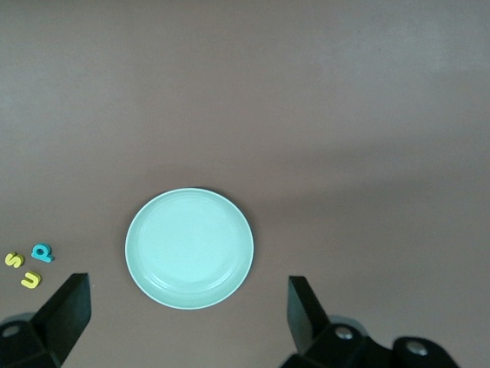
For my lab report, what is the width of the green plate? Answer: About 0.198 metres
